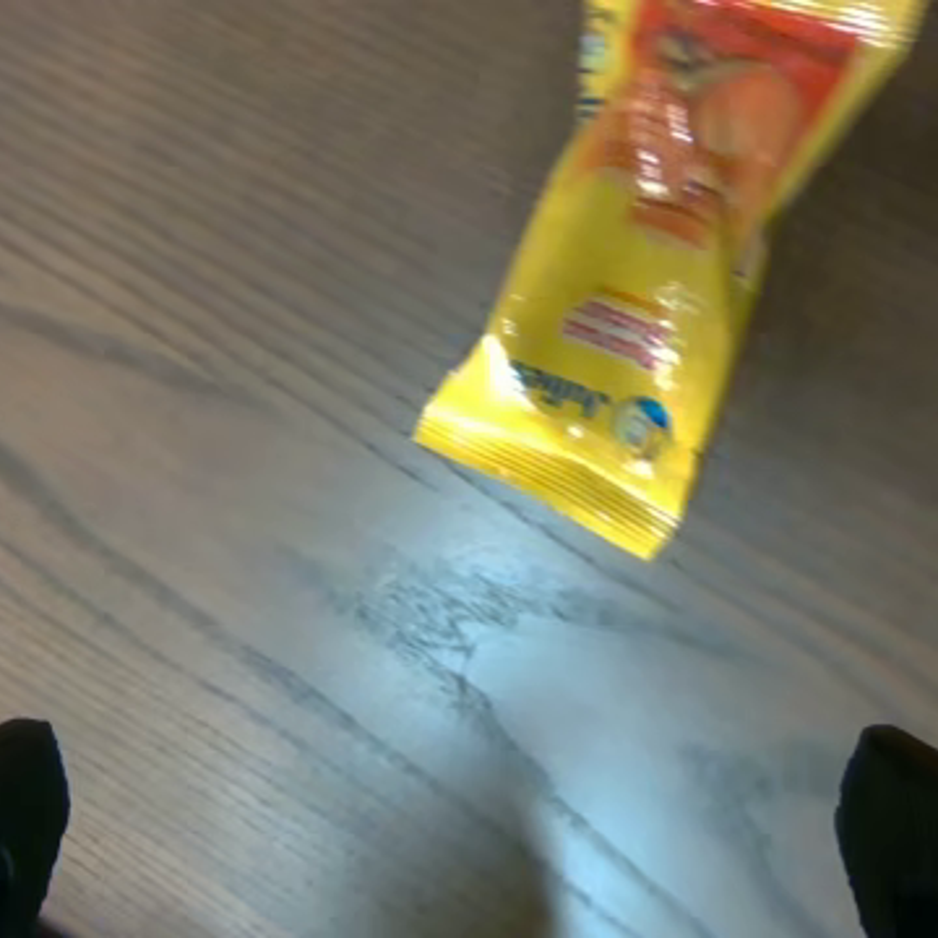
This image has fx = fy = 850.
How much do the fingers need to go left or right to get in line with the yellow packet located at (730,82) (centimeters)?
Answer: right: 5.8 cm
Please tell me the depth of the yellow packet located at (730,82) as seen from the camera. Report lengths in centimeters.
Answer: 16.8 cm
Give the up/down error between the gripper's forward axis and the yellow packet located at (730,82), measured in the wrist camera view. Report lengths in centimeters.
Answer: up: 6.8 cm
